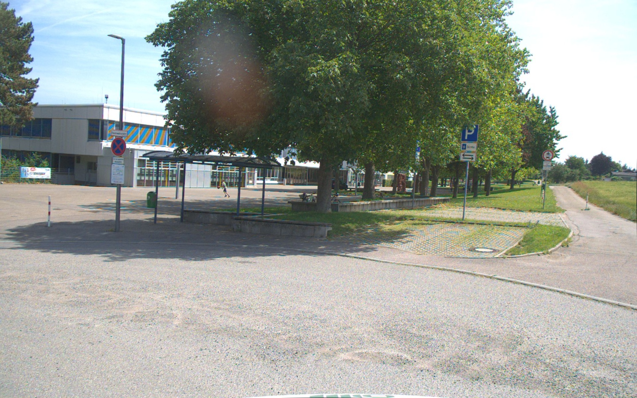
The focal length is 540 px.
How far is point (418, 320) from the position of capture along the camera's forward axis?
6.49m

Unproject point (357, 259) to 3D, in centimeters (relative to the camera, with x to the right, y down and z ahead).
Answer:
(78, 140, 1225)

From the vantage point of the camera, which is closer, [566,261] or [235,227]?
[566,261]

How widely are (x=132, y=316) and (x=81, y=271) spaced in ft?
14.2

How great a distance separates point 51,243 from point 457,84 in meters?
12.8

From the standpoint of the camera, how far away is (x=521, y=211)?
1104 inches

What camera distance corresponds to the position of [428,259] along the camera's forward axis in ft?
40.9

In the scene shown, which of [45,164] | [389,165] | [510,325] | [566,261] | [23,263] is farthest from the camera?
[45,164]

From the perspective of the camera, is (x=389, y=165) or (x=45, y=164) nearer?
(x=389, y=165)

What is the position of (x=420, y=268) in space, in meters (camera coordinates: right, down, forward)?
(1.97, 1.42, 10.93)

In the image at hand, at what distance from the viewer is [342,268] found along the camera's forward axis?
428 inches

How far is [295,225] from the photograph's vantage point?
16.6 metres

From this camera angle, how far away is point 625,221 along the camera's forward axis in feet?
78.3

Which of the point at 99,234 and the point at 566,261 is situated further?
the point at 99,234

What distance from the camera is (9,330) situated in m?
6.06

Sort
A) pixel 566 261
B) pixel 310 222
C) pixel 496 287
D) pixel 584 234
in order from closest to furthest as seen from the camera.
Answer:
pixel 496 287
pixel 566 261
pixel 310 222
pixel 584 234

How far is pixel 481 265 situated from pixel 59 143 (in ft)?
192

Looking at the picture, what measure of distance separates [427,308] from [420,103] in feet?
26.6

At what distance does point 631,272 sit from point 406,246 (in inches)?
217

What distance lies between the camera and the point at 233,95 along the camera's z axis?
49.5 ft

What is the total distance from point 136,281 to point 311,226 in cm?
747

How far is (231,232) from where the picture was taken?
1755cm

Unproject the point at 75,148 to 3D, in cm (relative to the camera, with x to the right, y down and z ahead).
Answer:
(-2680, -489, 5794)
